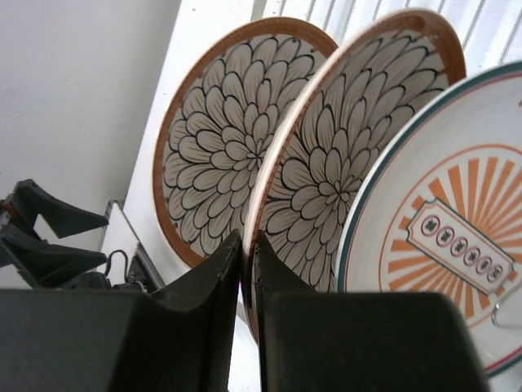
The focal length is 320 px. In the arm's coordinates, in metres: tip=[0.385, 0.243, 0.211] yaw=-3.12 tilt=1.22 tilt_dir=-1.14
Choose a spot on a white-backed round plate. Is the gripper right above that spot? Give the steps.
White-backed round plate: at (434, 224)
Spot straight below the gripper: (313, 239)
Gap right in the image ≈ 0.056 m
Gap up in the image ≈ 0.007 m
Image right, in the arm's axes = (cos(yaw), sin(yaw)) = (cos(-3.12), sin(-3.12)) = (-1.000, -0.022)
Image up, in the arm's axes = (-sin(yaw), cos(yaw)) = (0.022, -1.000)
Move = gap right * image right + gap up * image up = 0.056 * (-1.000, -0.022) + 0.007 * (0.022, -1.000) = (-0.056, -0.008) m
Goal = tip + move = (0.385, 0.243) + (-0.056, -0.008) = (0.329, 0.235) m
Distance to move = sqrt((-0.056)^2 + (-0.008)^2) = 0.057 m
Lined up (within 0.02 m)? 0.057 >= 0.02, so no
